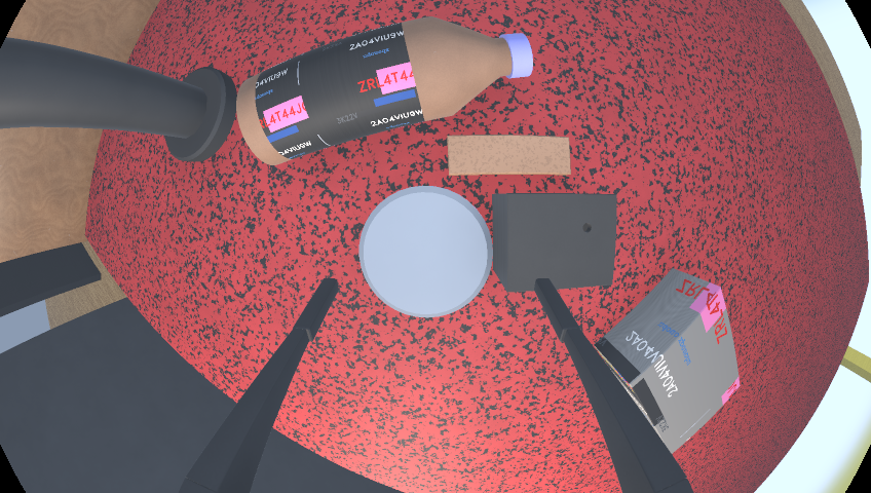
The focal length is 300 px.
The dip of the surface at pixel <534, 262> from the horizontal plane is 0°.
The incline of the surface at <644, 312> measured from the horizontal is 90°.
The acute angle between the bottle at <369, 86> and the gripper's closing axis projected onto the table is 12°.
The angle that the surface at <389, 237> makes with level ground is 0°.
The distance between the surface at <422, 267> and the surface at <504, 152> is 9 centimetres.
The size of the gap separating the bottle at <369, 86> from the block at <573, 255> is 6 centimetres.
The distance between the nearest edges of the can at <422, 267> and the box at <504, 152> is 1 centimetre.
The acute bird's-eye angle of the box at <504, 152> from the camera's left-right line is 2°.
